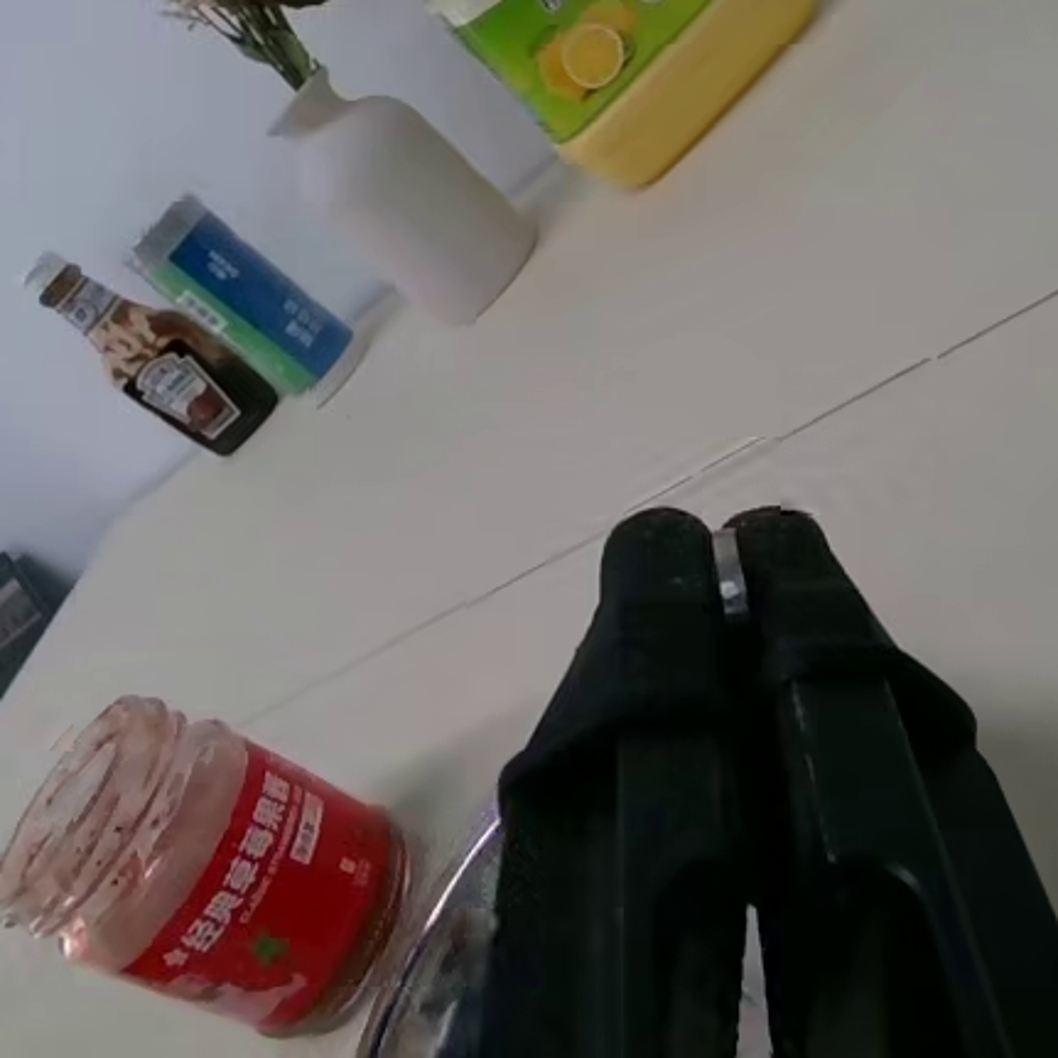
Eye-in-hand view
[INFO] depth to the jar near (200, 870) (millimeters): 225
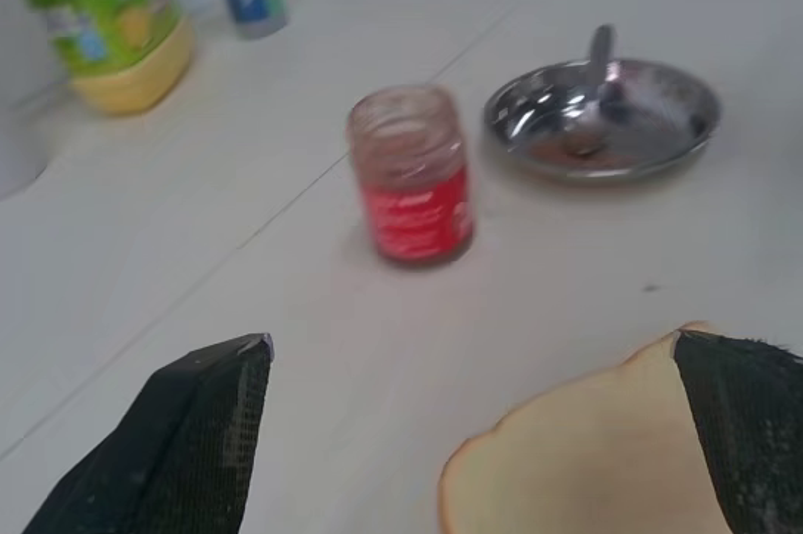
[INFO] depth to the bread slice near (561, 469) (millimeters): 217
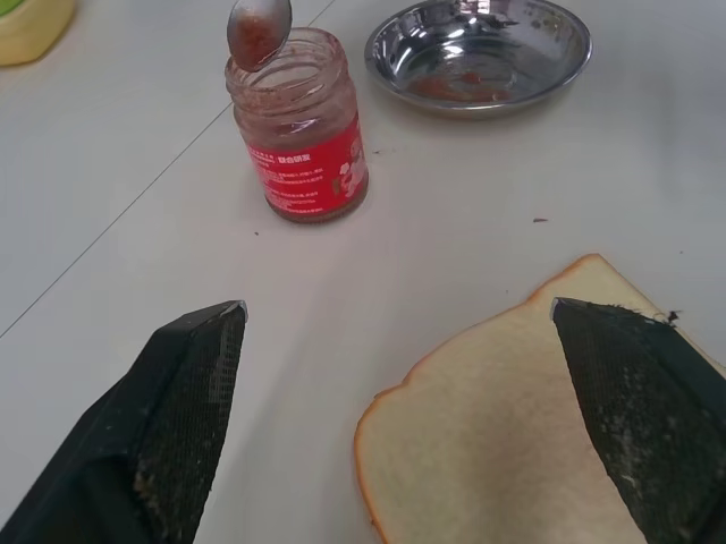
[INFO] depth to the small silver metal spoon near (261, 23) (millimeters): 177
